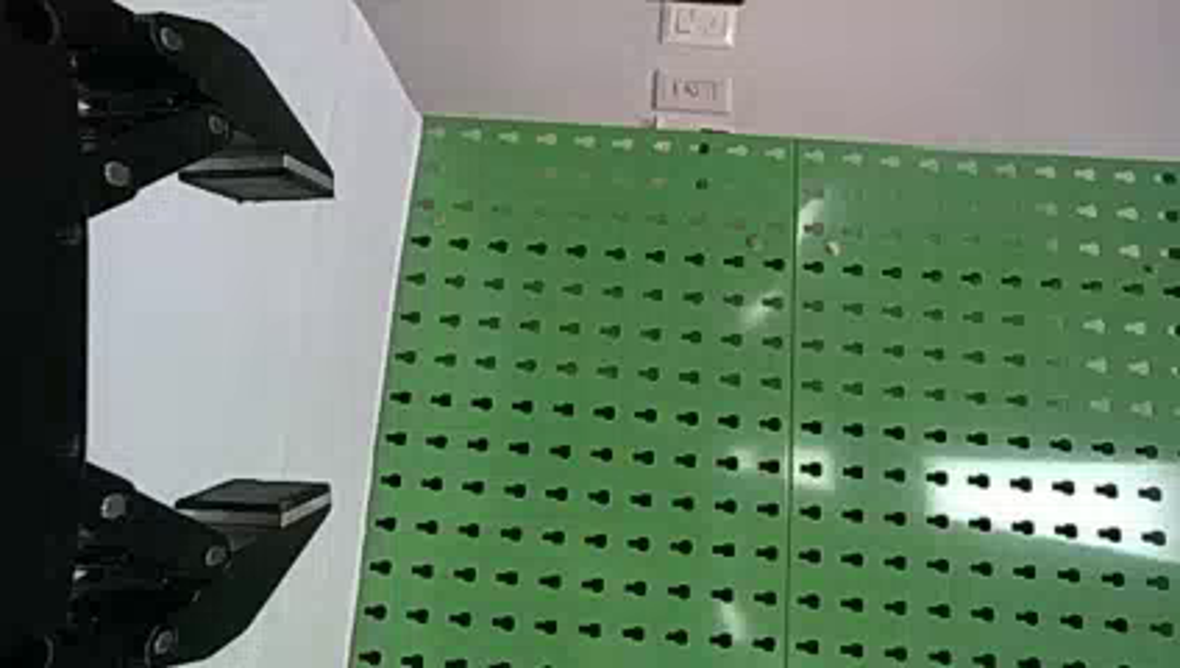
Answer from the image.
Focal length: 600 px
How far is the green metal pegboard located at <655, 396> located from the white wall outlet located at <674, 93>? 52.2 cm
